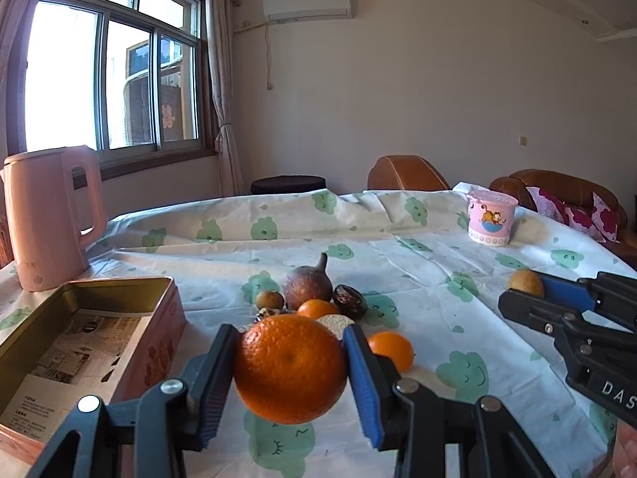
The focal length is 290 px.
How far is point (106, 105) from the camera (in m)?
1.148
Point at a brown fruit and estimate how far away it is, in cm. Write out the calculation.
Position in the image: (307, 283)
Edge pixels: (282, 288), (327, 276)
Size in the image = √((327 - 282)² + (288 - 276)²) = 47 px
True size ≈ 4.3 cm
Distance from the camera = focal length · true size / size in the image = 290 · 4.3 / 47 = 26.5 cm
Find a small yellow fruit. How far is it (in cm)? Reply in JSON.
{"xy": [527, 281], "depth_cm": 12.3}
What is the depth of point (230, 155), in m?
2.278
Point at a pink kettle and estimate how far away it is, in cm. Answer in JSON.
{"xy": [50, 244], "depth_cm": 32.8}
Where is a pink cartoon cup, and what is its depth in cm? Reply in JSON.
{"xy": [490, 210], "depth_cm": 40.0}
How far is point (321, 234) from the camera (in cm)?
47.5
